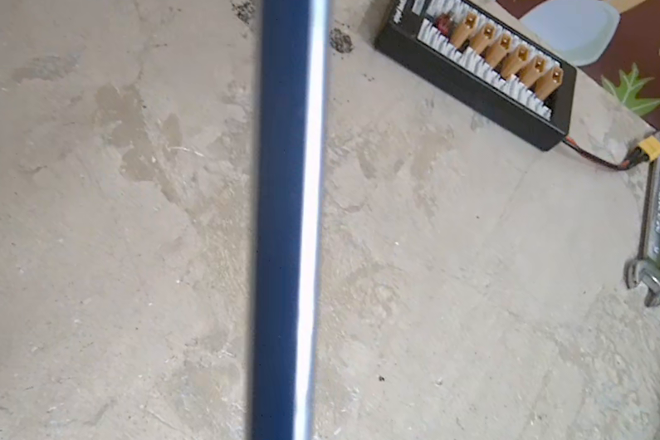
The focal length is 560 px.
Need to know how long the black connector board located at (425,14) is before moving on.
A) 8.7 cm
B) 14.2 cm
B
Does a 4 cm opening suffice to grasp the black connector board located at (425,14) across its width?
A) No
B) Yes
A
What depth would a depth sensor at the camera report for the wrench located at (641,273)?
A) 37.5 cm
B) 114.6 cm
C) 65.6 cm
A
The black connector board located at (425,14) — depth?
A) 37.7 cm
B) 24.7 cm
A
